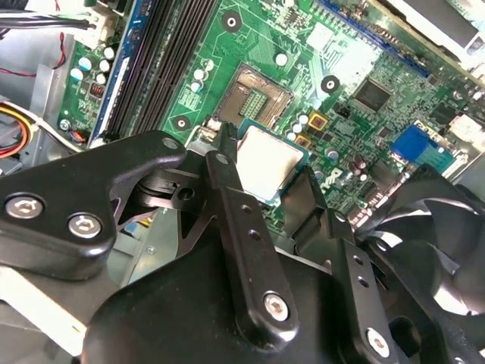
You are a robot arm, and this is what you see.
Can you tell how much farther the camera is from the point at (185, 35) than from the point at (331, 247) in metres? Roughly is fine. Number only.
0.08
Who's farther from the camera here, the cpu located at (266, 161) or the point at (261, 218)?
cpu located at (266, 161)
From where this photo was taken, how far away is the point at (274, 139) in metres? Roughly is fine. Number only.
0.14
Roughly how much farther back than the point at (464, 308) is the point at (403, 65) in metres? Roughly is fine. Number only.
0.07
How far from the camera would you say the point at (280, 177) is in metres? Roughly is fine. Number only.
0.15
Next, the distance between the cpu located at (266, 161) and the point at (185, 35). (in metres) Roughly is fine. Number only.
0.10
